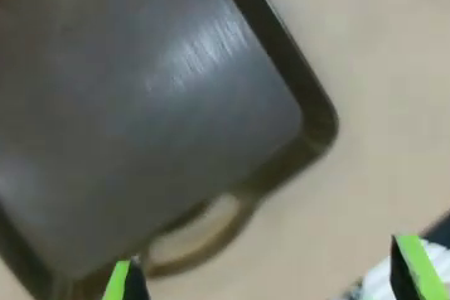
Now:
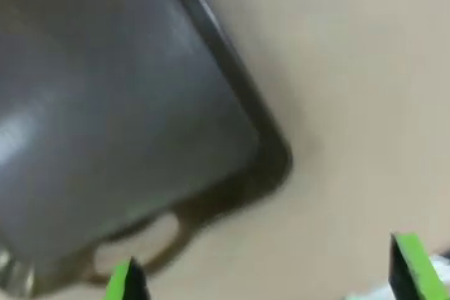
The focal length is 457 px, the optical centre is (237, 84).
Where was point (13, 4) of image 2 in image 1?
out of view
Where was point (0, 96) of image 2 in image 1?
[62, 86]
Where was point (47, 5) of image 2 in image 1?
out of view
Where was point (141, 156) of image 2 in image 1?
[202, 138]
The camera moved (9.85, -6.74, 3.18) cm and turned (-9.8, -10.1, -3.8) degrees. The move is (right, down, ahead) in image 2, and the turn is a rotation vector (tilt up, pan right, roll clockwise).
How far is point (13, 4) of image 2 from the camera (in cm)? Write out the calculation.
In image 1: out of view, so can't triangulate
Estimated depth ≈ 27.6 cm
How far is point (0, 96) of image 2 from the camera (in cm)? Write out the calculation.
In image 1: (62, 86)
Lens distortion: too large to triangulate
Estimated depth ≈ 29.0 cm
